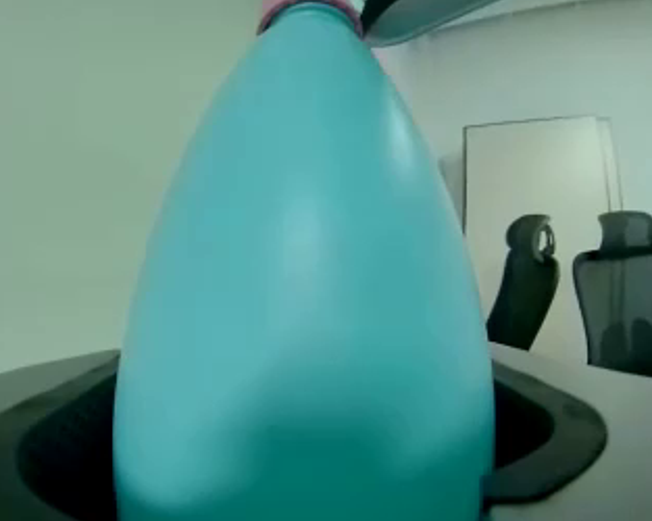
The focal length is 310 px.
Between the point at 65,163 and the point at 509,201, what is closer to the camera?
the point at 65,163

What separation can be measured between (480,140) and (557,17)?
50.57 inches

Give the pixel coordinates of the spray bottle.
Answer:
(311, 388)

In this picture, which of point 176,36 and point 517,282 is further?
point 517,282

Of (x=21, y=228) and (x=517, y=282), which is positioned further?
(x=517, y=282)

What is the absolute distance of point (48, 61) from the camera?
1.837 ft

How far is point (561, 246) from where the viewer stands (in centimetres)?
175.4

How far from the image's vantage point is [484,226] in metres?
2.001

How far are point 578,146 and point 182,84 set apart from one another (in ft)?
7.465

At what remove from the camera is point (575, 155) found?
1.686 m

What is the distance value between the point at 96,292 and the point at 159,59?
80.2 cm

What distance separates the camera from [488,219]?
1.991m

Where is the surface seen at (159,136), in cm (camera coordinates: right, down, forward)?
(-55.4, -39.8, 89.6)

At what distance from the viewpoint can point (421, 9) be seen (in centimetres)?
7.1

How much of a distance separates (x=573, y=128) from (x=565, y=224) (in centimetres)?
63.1

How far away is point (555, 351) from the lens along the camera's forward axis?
5.738ft

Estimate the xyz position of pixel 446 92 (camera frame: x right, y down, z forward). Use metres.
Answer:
(1.045, -1.349, 2.317)

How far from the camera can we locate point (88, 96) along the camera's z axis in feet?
2.237
